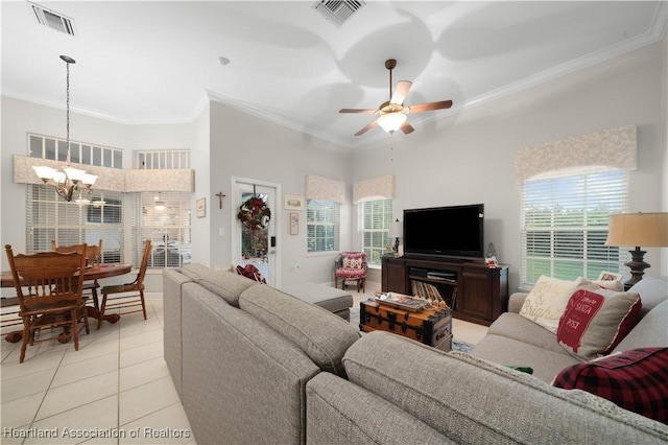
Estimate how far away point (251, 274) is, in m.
2.574
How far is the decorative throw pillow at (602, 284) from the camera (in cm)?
183.7
